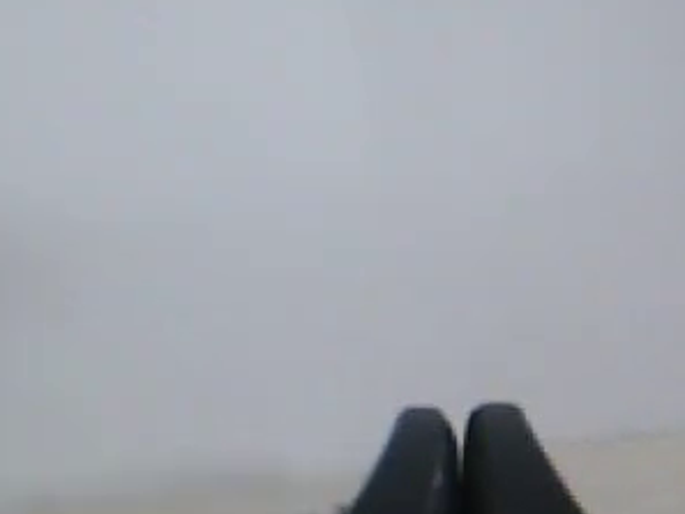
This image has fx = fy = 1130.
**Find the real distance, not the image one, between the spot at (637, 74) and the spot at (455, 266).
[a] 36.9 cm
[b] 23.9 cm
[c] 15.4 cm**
c

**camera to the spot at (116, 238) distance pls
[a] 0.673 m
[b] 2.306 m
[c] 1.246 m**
a

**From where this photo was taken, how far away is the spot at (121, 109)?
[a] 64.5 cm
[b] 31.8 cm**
a

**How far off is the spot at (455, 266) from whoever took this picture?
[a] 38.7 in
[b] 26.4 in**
b

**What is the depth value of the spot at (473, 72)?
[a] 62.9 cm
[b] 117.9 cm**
a

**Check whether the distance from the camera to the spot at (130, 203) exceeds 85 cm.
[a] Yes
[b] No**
b

